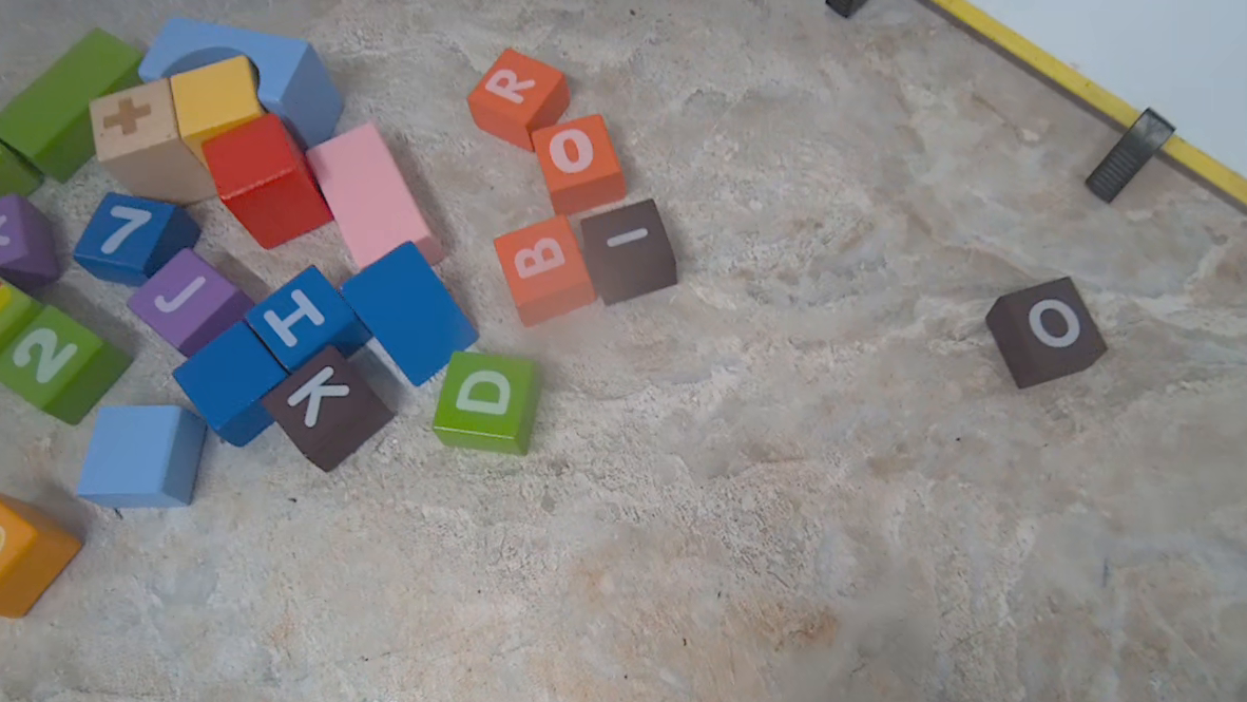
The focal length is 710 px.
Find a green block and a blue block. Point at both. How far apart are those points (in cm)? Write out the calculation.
Green block: at (45, 119), depth ≈ 29.4 cm
Blue block: at (397, 295), depth ≈ 25.6 cm
Gap in the image plane ≈ 17.9 cm
Depth gap = 29.4 - 25.6 = 3.8 cm
Total distance = √(gap in the image plane² + depth gap²) = √(17.9² + 3.8²) = 18.3 cm
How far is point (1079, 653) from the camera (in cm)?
23.7
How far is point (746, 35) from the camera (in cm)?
33.0
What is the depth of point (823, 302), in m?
0.283
